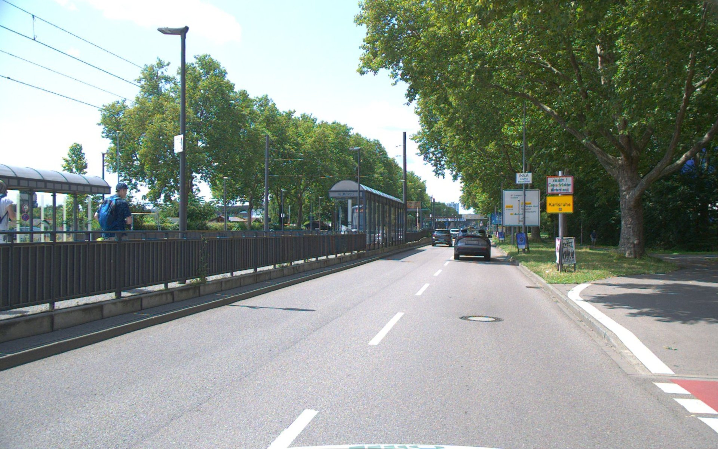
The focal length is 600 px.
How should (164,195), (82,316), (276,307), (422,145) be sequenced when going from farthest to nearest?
(422,145) → (164,195) → (276,307) → (82,316)

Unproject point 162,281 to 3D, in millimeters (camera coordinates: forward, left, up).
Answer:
(10258, 3432, -978)

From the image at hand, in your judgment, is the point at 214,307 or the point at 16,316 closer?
the point at 16,316

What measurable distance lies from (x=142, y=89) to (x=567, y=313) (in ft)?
188

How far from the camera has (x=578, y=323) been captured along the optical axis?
1049 cm

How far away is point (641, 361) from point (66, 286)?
7.36 metres

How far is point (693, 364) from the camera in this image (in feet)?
24.1

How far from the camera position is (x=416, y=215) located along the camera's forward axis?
2182 inches

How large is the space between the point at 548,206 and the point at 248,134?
45.8 m

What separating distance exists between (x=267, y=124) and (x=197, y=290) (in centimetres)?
6889

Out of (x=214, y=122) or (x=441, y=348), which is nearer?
(x=441, y=348)

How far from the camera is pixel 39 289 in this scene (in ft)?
24.0

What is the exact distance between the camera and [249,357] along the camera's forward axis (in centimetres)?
706

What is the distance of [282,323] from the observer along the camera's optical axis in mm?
9486

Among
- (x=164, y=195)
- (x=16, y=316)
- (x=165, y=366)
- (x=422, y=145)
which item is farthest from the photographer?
(x=422, y=145)

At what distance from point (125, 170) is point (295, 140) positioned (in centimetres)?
2256

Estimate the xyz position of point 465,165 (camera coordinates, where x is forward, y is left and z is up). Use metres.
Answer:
(76.05, -12.73, 6.59)

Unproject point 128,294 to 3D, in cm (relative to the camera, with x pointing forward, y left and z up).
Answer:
(982, 385, -114)

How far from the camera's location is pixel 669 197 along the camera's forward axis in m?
53.8

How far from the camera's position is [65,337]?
23.7 ft

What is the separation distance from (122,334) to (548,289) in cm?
1165

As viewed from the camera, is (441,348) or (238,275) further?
(238,275)

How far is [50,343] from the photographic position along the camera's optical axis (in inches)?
270
